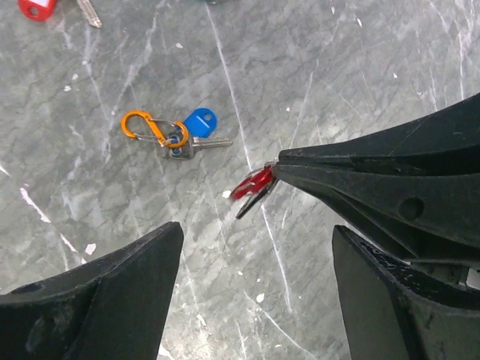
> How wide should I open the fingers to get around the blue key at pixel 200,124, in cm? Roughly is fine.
About 3 centimetres
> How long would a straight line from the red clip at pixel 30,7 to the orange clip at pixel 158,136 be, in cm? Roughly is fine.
About 13 centimetres
